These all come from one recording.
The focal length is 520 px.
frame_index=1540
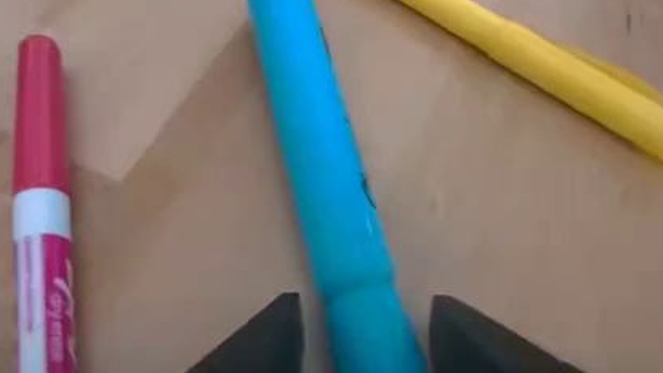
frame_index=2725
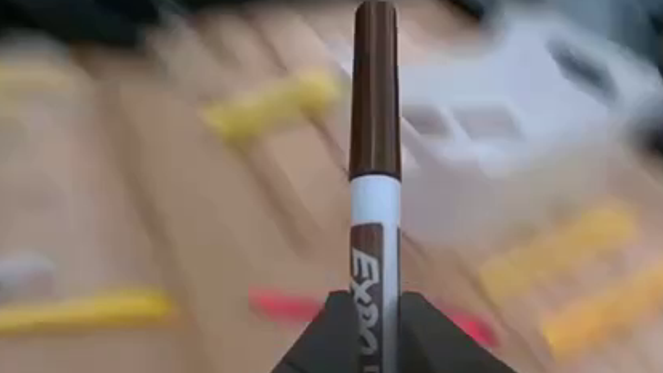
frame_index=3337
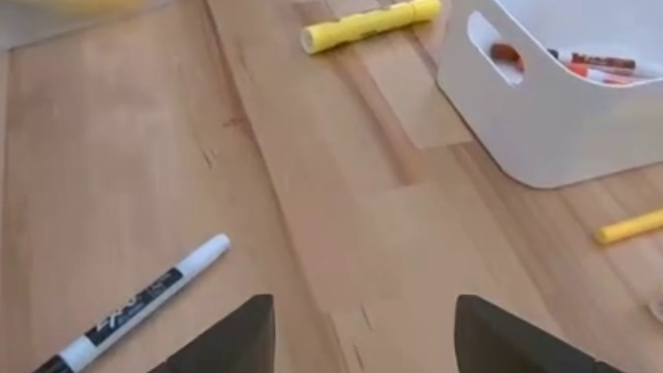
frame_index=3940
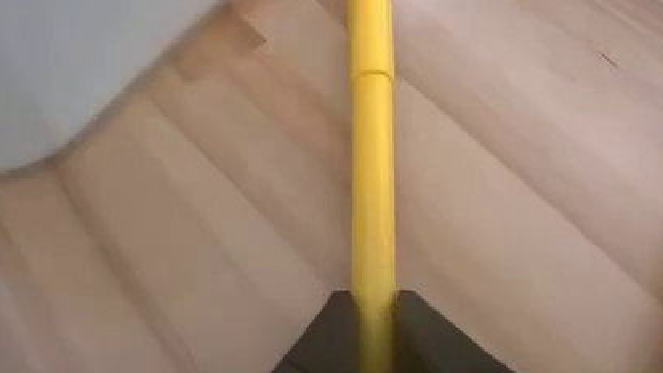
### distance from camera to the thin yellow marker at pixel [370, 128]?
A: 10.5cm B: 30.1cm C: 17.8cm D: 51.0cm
A: 10.5cm

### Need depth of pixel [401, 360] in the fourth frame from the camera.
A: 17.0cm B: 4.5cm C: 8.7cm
C: 8.7cm

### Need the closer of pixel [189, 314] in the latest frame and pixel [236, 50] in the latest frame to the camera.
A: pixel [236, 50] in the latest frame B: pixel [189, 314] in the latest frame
B: pixel [189, 314] in the latest frame

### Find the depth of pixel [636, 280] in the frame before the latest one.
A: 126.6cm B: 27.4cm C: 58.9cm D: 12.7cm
B: 27.4cm

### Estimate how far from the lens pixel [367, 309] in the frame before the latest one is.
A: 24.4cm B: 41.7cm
A: 24.4cm

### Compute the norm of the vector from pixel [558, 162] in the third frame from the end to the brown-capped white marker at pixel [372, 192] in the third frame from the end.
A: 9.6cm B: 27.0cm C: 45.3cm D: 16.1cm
B: 27.0cm

